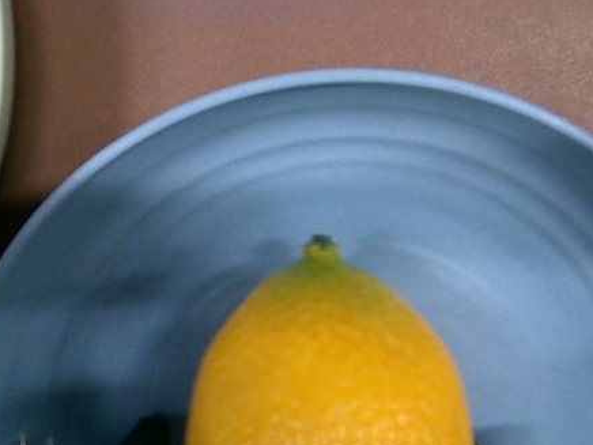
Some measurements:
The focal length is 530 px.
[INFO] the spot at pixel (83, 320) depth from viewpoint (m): 0.14
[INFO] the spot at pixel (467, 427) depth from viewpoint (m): 0.10
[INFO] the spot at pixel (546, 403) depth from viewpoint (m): 0.13
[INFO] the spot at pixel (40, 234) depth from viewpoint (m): 0.12
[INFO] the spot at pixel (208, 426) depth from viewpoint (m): 0.10
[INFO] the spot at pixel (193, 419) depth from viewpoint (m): 0.10
